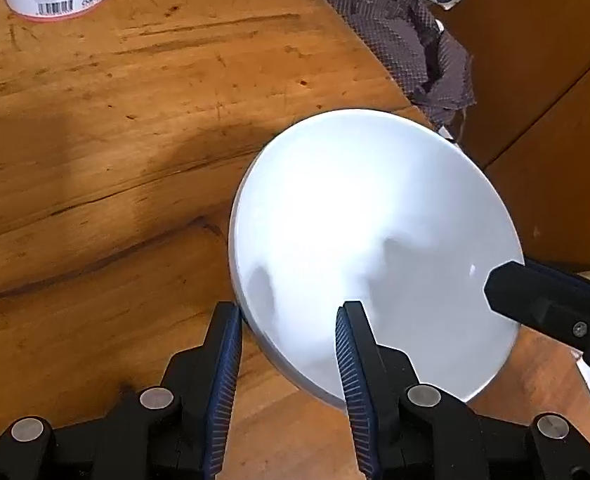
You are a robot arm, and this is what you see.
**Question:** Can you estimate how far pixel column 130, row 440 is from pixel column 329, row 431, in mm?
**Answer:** 144

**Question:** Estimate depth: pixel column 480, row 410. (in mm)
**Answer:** 222

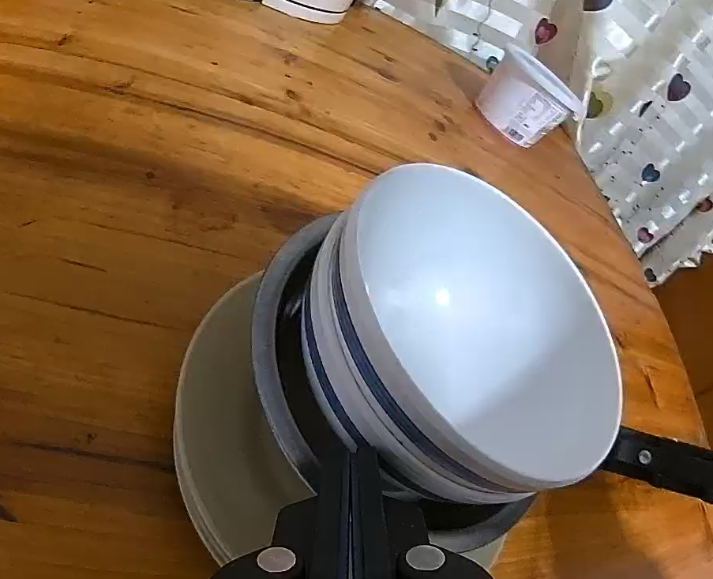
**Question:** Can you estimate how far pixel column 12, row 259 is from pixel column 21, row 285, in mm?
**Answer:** 15

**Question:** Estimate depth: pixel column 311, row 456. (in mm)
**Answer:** 112

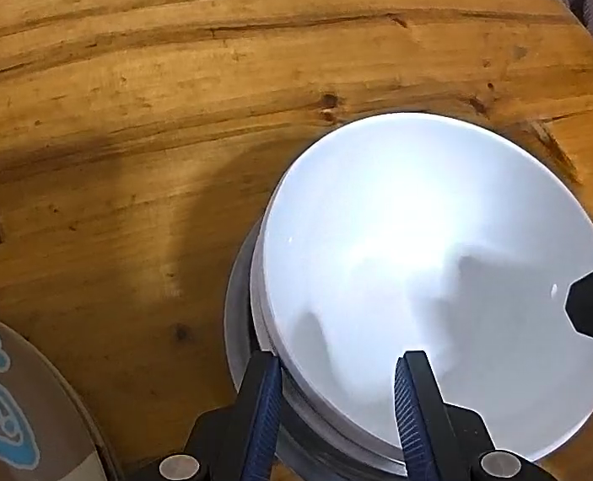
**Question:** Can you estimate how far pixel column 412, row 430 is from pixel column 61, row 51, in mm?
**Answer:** 249

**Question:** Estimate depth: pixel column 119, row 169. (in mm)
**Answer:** 217

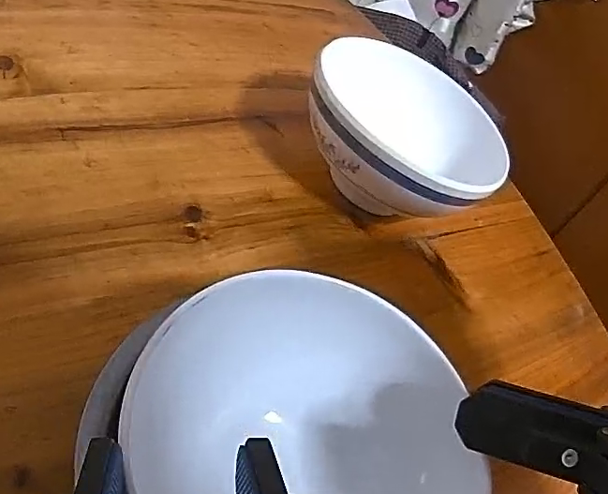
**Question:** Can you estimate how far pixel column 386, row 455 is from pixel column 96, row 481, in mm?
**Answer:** 108

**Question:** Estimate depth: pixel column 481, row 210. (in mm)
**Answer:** 367

